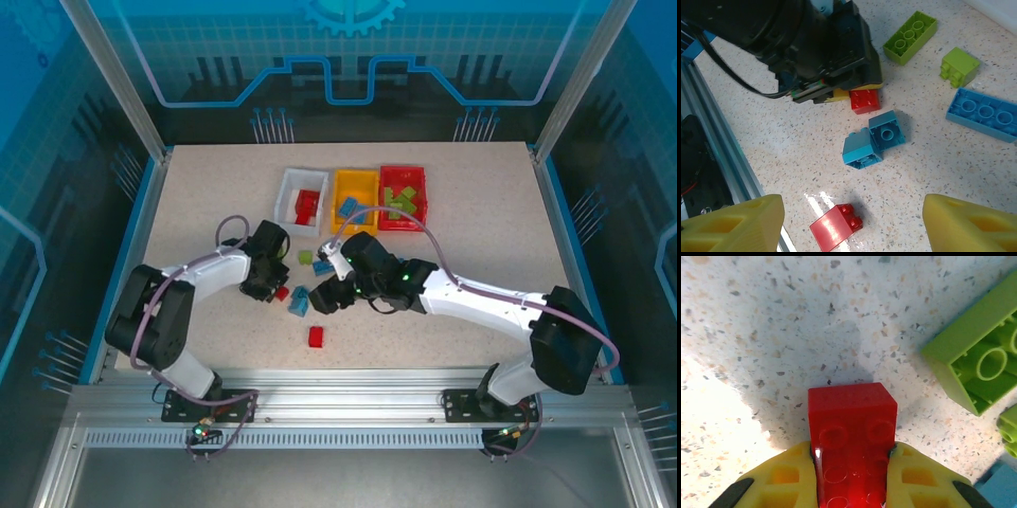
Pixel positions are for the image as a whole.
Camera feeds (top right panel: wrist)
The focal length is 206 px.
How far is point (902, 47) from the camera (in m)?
0.248
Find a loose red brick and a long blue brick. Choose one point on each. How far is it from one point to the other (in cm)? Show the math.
Loose red brick: pixel (836, 226), depth ~ 20.3 cm
Long blue brick: pixel (983, 112), depth ~ 20.3 cm
Gap in the image plane ~ 18.5 cm
Depth gap = 20.3 - 20.3 = 0.0 cm
Total distance = sqrt(gap in the image plane**2 + depth gap**2) = sqrt(18.5**2 + 0.0**2) = 18.5 cm
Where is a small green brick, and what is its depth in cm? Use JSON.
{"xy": [959, 65], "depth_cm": 20.9}
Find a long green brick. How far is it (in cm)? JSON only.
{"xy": [910, 37], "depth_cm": 25.9}
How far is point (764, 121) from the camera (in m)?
0.319
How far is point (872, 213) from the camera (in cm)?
22.5
